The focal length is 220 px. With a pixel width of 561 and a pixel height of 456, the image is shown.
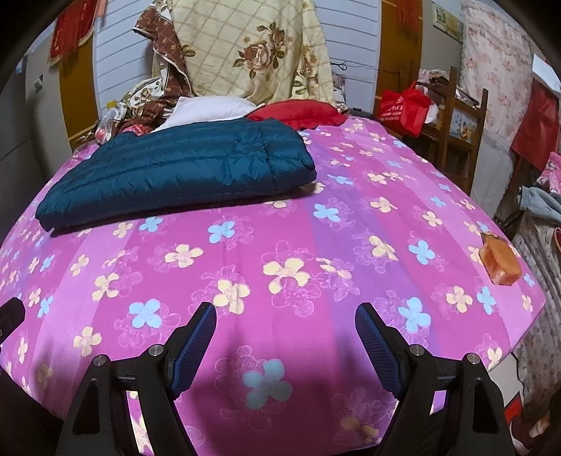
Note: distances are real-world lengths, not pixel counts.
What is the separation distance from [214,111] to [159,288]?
72.4 cm

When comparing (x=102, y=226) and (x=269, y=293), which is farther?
(x=102, y=226)

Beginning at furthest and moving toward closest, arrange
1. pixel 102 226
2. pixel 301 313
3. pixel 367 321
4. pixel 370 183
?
pixel 370 183, pixel 102 226, pixel 301 313, pixel 367 321

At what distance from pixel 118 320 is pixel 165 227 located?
144mm

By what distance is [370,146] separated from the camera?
552mm

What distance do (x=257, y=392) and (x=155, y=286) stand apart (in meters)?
0.147

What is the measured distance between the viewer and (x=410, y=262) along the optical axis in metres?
0.226

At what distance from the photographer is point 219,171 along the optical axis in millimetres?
267

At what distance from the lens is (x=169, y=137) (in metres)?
0.304

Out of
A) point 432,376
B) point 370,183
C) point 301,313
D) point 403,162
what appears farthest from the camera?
point 403,162

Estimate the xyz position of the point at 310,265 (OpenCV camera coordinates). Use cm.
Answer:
(2.9, 1.7, 22.3)

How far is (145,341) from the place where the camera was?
15.3 centimetres

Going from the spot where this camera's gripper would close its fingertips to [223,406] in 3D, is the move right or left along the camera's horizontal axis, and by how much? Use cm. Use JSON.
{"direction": "left", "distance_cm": 4.4}

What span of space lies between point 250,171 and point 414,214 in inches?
10.34

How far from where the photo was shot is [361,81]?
3.186 ft

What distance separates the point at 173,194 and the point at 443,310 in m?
0.362

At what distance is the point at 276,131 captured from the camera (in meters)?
0.333

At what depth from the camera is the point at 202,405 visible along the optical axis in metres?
0.122

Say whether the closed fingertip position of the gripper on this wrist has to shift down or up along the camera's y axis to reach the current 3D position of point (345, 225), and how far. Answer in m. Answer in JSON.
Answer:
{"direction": "up", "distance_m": 0.067}

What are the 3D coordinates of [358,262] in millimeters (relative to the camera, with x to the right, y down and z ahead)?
(82, 15, 226)

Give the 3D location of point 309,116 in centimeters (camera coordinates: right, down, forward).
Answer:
(9.3, -46.4, 65.7)

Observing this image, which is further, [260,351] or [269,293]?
[269,293]

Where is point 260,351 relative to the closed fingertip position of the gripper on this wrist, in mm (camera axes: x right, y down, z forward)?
(-19, 45, 28)

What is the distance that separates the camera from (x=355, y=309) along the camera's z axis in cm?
18.4

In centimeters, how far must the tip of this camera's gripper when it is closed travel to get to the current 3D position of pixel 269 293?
7.0

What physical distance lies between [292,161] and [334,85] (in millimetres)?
1132
